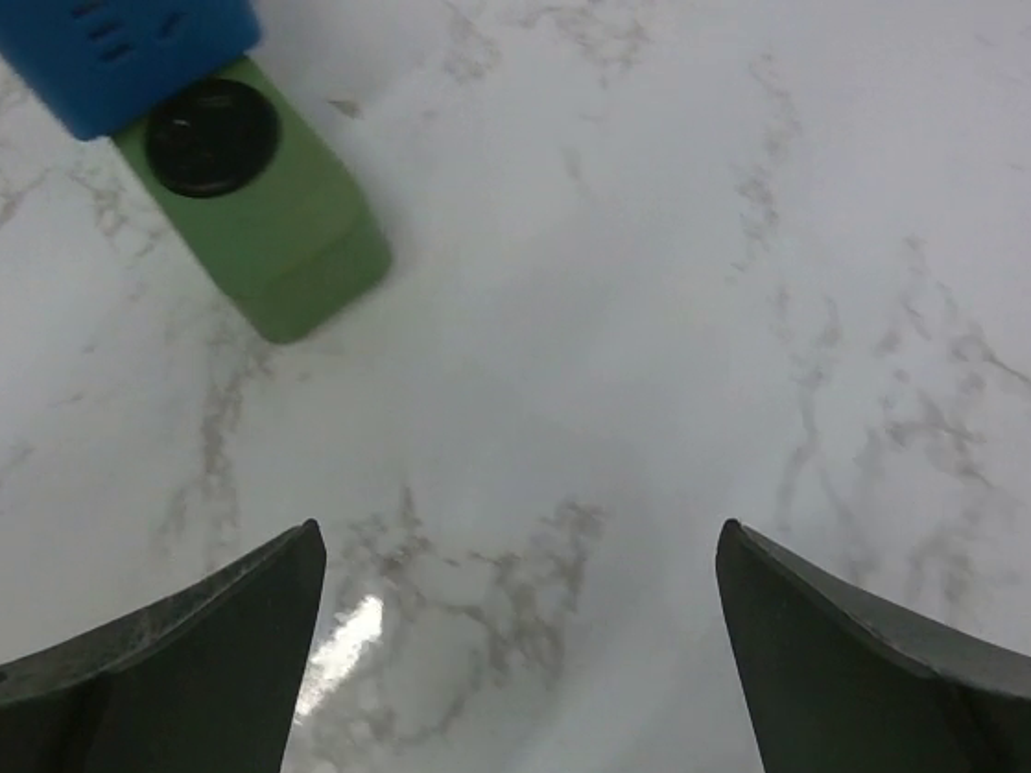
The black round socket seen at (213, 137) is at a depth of 7.5 inches.
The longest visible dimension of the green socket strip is 2.7 inches.
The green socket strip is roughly 1.7 inches across.
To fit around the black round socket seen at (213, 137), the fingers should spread 1.4 inches.
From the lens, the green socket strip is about 7.3 inches away.
